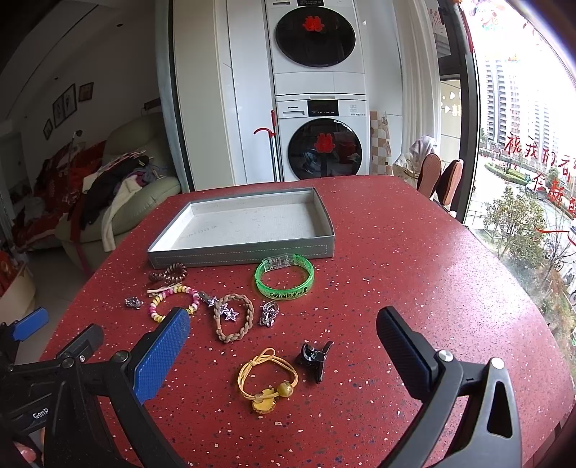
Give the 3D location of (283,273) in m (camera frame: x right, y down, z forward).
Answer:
(0.002, 0.038, 0.297)

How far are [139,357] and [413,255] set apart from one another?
13.66 inches

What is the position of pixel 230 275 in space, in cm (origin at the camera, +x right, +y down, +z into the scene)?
(-7.2, 4.2, 30.2)

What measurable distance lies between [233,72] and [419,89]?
3.819 feet

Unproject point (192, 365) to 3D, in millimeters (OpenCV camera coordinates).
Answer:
(-89, 119, 186)

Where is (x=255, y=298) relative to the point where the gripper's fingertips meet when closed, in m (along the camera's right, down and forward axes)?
(-0.033, 0.027, 0.133)

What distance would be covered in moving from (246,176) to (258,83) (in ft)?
2.23

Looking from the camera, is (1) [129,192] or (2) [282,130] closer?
(1) [129,192]

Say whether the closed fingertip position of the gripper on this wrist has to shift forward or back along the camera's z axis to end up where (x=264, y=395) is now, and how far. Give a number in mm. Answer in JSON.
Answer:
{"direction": "forward", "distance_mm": 23}

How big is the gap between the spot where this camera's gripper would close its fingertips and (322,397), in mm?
100

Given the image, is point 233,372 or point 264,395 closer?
point 264,395

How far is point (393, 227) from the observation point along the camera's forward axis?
370 mm

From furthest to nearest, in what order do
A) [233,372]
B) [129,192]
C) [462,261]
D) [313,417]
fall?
[129,192] > [462,261] > [233,372] > [313,417]

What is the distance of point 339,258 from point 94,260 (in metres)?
1.46

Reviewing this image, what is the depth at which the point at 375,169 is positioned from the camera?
143.1 cm

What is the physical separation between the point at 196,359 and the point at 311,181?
0.56m

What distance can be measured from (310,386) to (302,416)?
0.03 metres

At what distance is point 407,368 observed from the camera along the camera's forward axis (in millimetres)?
70

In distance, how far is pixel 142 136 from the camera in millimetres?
1322

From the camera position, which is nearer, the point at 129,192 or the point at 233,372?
the point at 233,372

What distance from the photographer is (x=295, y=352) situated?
0.20 meters

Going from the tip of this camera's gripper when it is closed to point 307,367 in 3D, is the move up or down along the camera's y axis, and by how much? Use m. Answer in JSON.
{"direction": "down", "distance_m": 0.074}

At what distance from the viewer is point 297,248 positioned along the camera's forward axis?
304mm

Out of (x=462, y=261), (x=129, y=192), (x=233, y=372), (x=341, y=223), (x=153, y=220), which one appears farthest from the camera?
(x=129, y=192)

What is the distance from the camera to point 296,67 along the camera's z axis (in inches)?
41.20

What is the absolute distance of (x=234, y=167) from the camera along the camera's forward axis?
1.24 metres

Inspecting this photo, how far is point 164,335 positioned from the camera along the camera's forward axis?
81 millimetres
